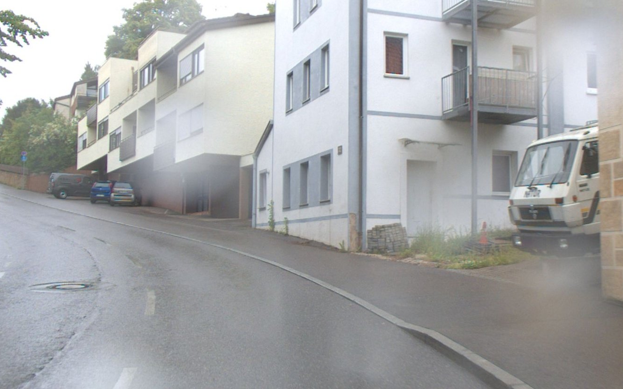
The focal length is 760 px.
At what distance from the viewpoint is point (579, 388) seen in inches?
230

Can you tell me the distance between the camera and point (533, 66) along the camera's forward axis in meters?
21.2

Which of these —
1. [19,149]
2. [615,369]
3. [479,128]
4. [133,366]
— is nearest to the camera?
[615,369]

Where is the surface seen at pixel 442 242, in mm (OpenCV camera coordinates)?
(2958, 1043, 17044)

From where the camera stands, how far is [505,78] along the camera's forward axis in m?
18.9

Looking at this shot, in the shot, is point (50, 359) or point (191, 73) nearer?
point (50, 359)

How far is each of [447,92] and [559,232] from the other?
8.47 meters

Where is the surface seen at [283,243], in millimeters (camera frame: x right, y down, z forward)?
(-867, 1441, 23277)

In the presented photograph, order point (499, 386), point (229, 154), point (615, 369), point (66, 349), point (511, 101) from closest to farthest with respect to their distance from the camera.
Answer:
point (499, 386) → point (615, 369) → point (66, 349) → point (511, 101) → point (229, 154)

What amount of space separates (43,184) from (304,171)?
51.0 metres

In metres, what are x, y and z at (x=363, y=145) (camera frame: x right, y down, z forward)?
(1.32, -1.18, 19.26)

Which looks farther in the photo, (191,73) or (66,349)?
(191,73)

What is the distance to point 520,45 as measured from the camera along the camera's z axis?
21.0 meters

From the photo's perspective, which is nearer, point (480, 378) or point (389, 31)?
point (480, 378)

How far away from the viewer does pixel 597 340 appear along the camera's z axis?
7.72 meters

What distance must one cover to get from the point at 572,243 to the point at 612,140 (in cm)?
273

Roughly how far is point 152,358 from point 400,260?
1000cm

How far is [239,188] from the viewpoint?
39647 mm

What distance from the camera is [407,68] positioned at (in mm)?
19912

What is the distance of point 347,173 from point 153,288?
7.53 meters

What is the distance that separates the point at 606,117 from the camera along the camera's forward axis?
31.9 ft

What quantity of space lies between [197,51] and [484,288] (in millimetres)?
26585

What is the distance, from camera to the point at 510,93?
18.9m
